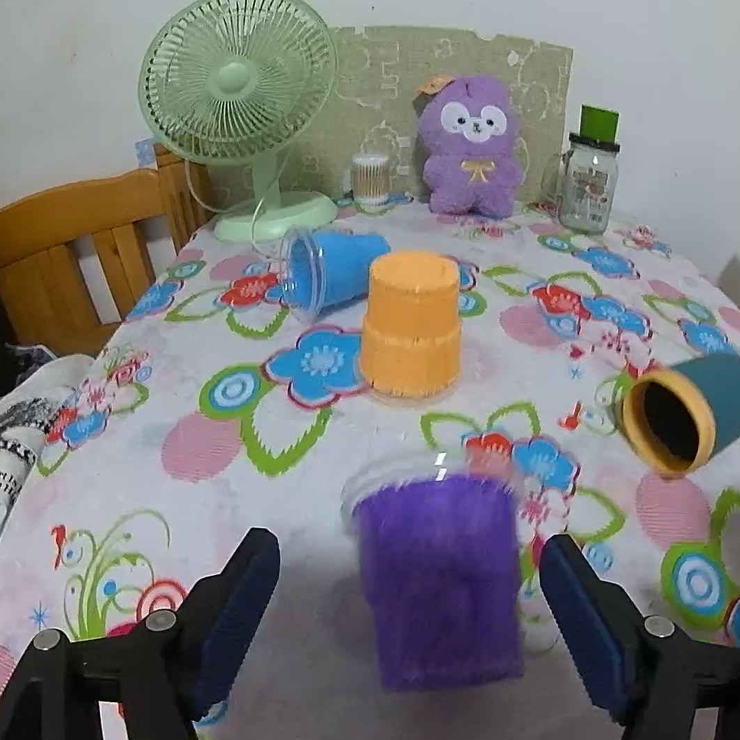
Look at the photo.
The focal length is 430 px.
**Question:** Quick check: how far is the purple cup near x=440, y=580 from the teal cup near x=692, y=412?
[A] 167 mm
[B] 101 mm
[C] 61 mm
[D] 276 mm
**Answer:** [A]

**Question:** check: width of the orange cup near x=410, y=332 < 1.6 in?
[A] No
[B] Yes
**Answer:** [A]

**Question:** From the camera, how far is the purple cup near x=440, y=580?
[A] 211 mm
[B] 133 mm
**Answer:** [B]

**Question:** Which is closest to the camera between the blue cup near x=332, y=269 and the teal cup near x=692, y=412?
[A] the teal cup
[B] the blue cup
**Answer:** [A]

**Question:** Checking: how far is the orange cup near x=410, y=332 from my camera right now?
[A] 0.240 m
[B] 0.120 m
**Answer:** [A]

